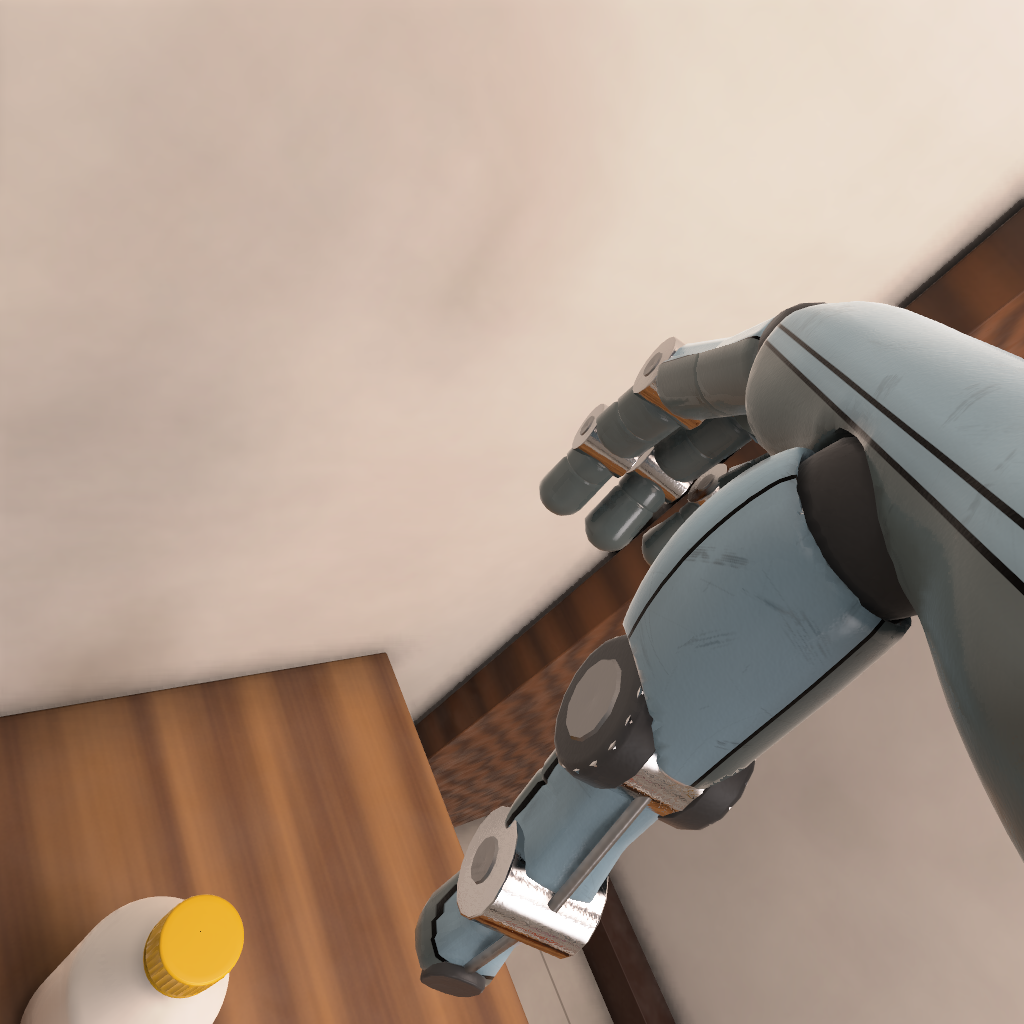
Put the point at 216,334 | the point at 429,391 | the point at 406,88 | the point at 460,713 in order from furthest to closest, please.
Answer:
the point at 460,713
the point at 429,391
the point at 216,334
the point at 406,88

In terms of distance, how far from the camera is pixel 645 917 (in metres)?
1.485

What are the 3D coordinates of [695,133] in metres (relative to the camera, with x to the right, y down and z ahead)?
(0.070, -0.144, 0.310)

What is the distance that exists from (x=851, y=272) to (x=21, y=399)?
1.337 ft

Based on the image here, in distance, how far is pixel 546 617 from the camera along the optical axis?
740 mm

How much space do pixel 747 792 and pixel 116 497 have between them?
121.3 centimetres

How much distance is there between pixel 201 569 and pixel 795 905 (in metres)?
1.187

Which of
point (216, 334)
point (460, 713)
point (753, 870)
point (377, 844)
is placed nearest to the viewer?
point (216, 334)

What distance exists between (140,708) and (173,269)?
356mm

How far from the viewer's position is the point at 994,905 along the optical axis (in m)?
1.065

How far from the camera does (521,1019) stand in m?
0.548

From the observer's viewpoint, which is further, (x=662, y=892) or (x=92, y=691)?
(x=662, y=892)

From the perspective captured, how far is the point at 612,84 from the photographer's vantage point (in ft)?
0.901

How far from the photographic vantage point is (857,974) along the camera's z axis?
1200 millimetres

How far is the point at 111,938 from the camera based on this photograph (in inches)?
13.19

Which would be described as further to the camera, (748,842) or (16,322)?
(748,842)

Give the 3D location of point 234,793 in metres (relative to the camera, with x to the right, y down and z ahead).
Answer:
(-0.180, 0.182, 0.527)

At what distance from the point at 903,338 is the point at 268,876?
0.514 metres

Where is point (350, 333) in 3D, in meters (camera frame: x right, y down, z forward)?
(-0.064, -0.071, 0.325)

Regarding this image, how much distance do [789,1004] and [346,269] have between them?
4.593ft

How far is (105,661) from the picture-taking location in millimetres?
475

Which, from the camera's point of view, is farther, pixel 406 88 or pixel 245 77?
pixel 406 88

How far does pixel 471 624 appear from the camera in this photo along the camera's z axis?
695mm
